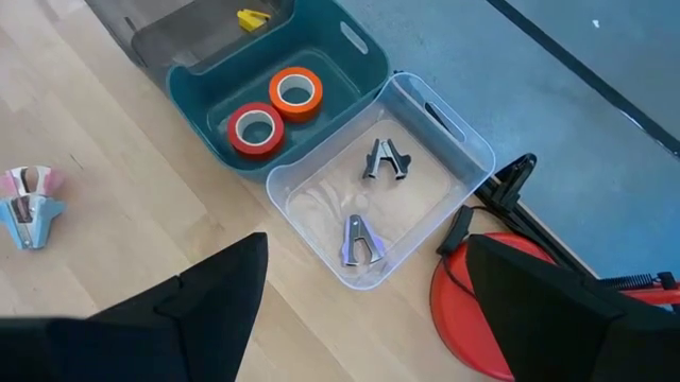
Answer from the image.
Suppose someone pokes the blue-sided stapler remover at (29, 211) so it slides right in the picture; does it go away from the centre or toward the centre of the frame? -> toward the centre
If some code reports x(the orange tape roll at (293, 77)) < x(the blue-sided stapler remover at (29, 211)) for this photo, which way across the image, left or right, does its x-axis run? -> left
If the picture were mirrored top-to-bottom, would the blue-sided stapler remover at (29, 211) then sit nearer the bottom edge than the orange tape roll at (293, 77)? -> no
